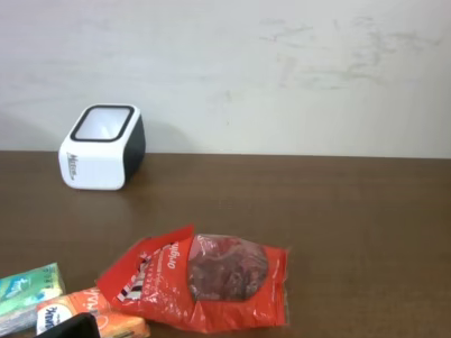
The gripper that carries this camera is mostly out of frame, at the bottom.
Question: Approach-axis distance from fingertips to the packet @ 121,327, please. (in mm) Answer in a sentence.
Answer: In the pointing direction, the distance still to close between the jaws and the packet @ 121,327 is 140 millimeters.

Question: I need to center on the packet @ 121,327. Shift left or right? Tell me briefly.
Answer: Measured against the claw, the packet @ 121,327 lies left.

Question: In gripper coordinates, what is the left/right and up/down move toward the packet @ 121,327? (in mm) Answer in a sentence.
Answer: It's 118 millimeters to the left and 133 millimeters down in the gripper's frame.

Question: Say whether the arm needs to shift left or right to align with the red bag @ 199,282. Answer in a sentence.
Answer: The lateral correction needed for the red bag is to the left.

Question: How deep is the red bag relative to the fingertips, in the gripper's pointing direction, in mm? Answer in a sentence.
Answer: The remaining forward travel before the fingers are even with the red bag is 180 millimeters.

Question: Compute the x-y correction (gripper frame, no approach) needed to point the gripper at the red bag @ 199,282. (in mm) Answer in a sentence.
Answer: It's 64 millimeters to the left and 120 millimeters down in the gripper's frame.

